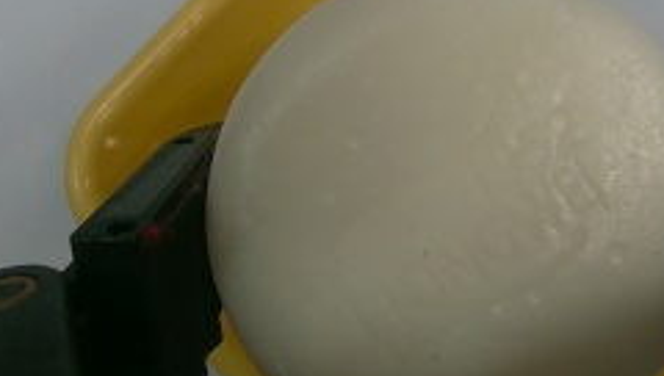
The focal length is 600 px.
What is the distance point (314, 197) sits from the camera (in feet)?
0.237

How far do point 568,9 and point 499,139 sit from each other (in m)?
0.018

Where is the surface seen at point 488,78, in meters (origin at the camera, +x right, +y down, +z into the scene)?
(0.018, -0.012, 0.067)

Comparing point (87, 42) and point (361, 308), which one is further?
point (87, 42)

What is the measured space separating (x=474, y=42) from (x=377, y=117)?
0.56 inches

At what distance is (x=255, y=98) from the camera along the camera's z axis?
0.077 metres

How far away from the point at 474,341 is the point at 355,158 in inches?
0.97

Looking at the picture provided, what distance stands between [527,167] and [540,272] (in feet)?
0.039

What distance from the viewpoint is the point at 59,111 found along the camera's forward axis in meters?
0.164

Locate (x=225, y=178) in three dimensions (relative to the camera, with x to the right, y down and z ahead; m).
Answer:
(-0.013, -0.001, 0.079)

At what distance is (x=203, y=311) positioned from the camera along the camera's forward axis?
0.271ft

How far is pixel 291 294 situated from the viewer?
7.4 centimetres

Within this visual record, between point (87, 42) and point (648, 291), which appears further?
point (87, 42)

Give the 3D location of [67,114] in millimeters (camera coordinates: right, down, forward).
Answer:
(-69, -20, 163)

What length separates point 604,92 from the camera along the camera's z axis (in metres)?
0.065

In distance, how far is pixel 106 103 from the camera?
0.123 meters

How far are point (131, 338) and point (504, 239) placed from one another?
0.146ft

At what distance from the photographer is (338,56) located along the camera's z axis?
0.072 meters

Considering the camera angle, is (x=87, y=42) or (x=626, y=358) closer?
(x=626, y=358)

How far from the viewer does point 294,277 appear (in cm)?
7.3

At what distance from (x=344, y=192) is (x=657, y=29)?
0.111 meters
